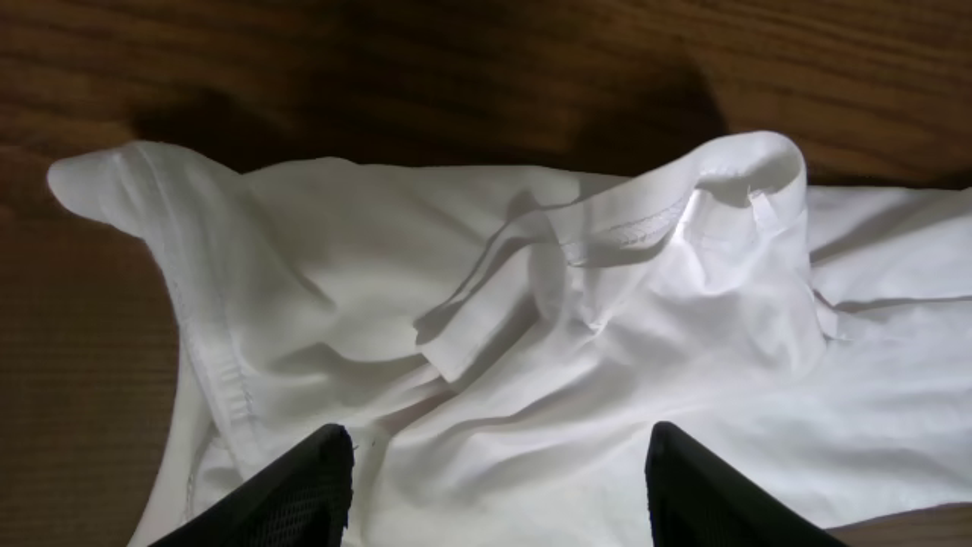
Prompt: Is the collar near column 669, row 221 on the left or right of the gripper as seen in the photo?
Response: The collar near column 669, row 221? right.

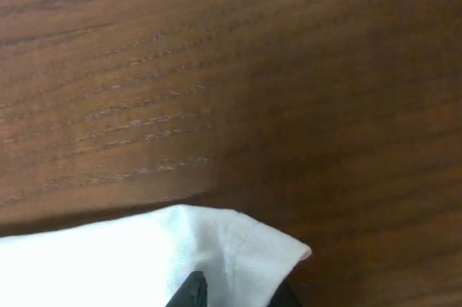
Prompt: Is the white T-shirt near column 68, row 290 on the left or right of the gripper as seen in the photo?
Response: The white T-shirt near column 68, row 290? left.

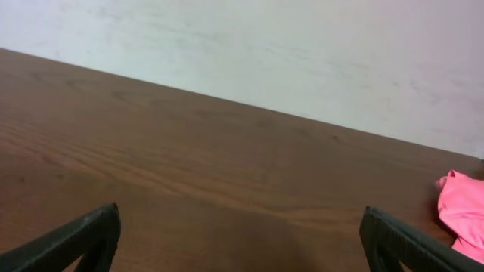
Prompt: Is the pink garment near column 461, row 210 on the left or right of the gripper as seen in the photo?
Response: The pink garment near column 461, row 210? right.

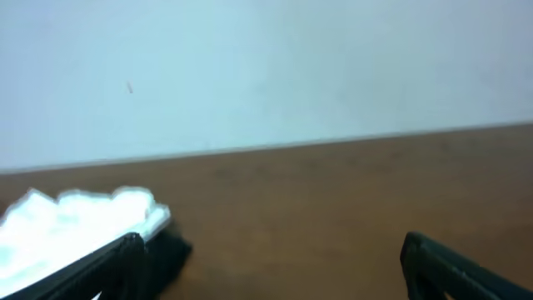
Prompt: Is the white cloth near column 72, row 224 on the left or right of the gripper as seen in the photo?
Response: The white cloth near column 72, row 224? left.

